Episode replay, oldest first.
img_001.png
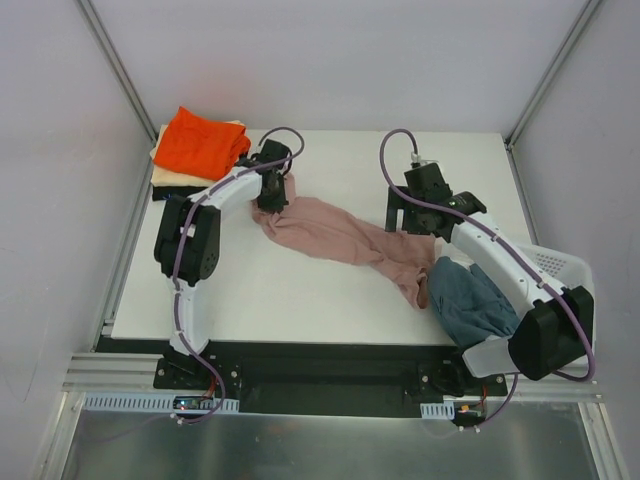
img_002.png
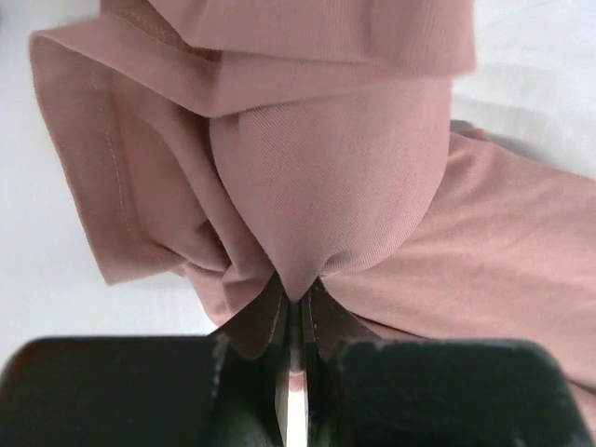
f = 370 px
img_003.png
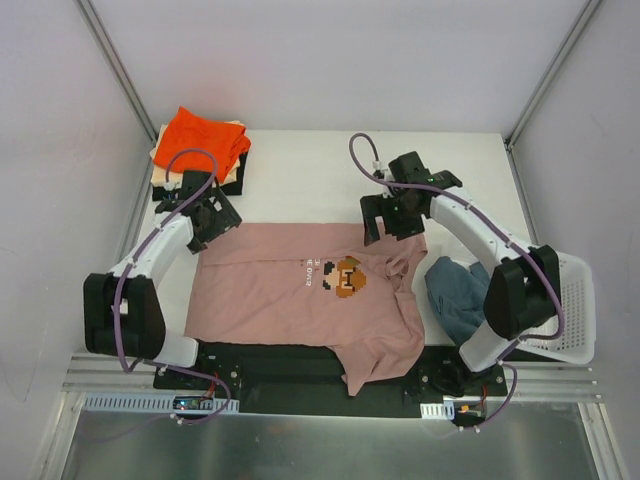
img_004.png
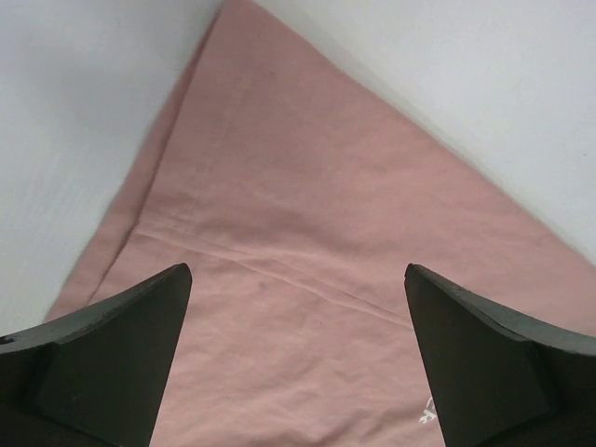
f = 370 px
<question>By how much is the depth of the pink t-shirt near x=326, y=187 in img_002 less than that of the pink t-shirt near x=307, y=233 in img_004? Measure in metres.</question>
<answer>0.099 meters</answer>
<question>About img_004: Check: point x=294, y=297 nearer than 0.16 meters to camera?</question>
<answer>No</answer>
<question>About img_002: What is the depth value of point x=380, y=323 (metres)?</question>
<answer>0.190 meters</answer>
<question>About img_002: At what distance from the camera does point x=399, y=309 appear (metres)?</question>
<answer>0.184 meters</answer>
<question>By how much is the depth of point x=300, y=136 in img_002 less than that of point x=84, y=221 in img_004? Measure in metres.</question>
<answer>0.076 meters</answer>
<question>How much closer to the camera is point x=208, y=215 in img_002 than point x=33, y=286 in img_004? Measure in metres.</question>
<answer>0.073 meters</answer>
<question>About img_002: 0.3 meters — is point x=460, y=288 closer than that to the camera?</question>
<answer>Yes</answer>
